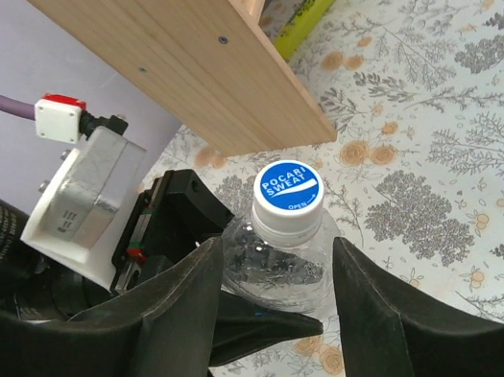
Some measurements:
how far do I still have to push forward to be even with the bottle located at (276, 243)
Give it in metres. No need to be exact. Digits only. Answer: 0.01
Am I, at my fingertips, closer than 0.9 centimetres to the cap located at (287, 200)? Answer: No
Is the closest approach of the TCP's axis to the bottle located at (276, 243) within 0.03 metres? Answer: Yes
